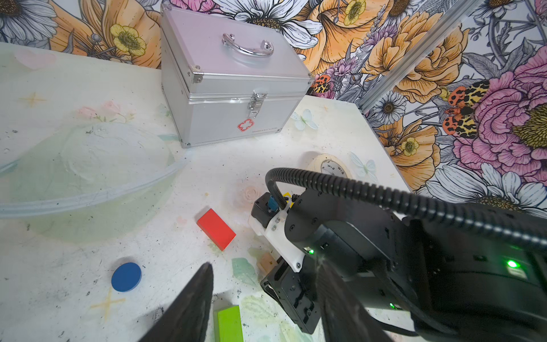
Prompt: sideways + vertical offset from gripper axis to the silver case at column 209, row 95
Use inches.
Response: left by 3.3 and up by 1.7

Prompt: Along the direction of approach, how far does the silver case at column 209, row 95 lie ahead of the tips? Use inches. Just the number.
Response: 9.8

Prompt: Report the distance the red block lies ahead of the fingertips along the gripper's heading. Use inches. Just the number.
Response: 7.0

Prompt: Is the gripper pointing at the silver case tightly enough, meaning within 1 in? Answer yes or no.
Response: No

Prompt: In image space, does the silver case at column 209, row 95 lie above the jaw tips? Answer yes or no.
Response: Yes

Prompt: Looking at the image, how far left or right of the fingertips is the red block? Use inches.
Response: left by 3.4

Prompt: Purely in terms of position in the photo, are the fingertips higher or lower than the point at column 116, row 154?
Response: Lower

